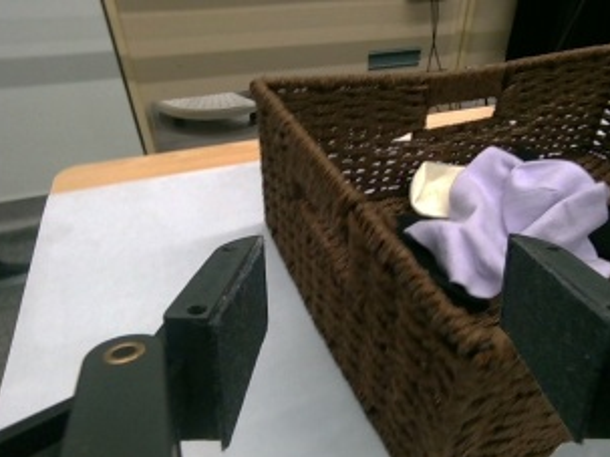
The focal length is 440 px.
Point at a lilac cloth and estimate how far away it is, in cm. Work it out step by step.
Pixel: (518, 206)
Edges: (413, 237), (609, 201)
Apparent size = sqrt((609 - 413)^2 + (237 - 201)^2) = 199 px
Actual size: about 13.8 cm
Depth = focal length * actual size / apparent size = 440 * 13.8 / 199 = 30.5 cm
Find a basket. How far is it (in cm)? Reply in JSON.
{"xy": [355, 292], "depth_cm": 21.2}
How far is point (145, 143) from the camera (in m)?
1.402
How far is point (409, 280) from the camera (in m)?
0.161
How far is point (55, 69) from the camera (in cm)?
118.7
